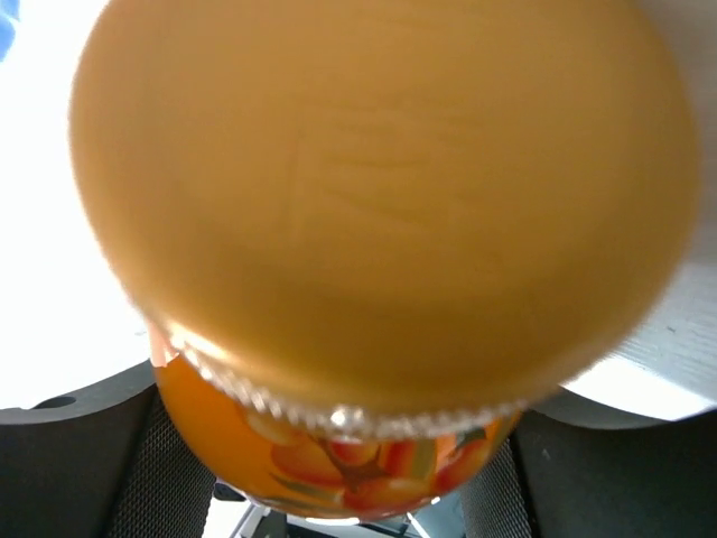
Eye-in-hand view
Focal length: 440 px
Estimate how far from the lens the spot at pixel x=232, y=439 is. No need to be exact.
I'd estimate 7 centimeters.

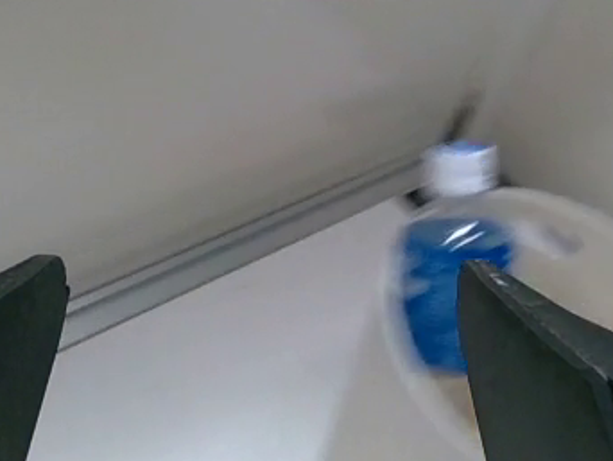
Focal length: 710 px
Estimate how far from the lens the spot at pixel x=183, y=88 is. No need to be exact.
I'd estimate 51 centimeters.

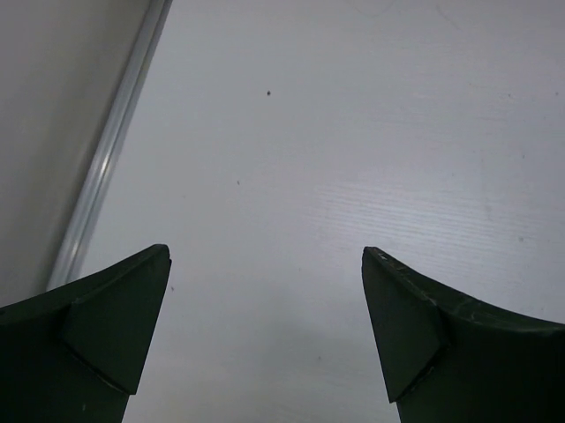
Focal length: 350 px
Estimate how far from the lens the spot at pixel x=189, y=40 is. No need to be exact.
I'd estimate 41 centimeters.

